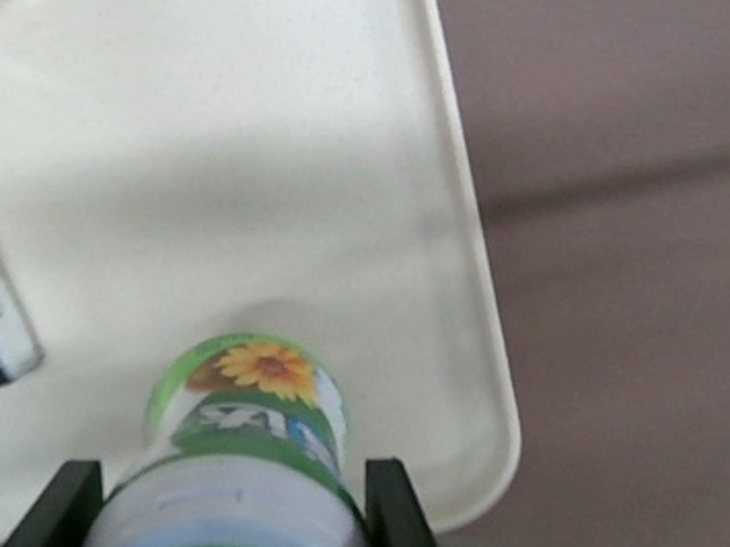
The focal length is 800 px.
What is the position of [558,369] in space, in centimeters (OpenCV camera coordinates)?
(6.4, 3.1, 27.5)

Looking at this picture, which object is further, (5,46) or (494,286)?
(494,286)

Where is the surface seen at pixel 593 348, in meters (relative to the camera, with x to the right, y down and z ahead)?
(0.075, 0.024, 0.272)

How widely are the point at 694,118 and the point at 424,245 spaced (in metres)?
0.090

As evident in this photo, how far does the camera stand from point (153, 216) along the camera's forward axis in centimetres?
24.9

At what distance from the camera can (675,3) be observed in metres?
0.237

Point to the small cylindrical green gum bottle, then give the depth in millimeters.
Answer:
(229,513), 123 millimeters

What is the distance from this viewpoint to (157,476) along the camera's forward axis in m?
0.132

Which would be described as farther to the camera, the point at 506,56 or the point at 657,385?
the point at 657,385

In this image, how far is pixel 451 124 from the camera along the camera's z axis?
24.2cm

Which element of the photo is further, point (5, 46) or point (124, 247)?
point (124, 247)

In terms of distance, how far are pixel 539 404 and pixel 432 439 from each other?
3.8cm

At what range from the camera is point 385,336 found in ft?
0.870

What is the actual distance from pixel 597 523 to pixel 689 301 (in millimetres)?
87

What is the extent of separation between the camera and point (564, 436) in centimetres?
28.3

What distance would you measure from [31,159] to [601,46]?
0.179m

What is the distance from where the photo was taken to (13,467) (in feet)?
0.909

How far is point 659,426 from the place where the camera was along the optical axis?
0.283 metres
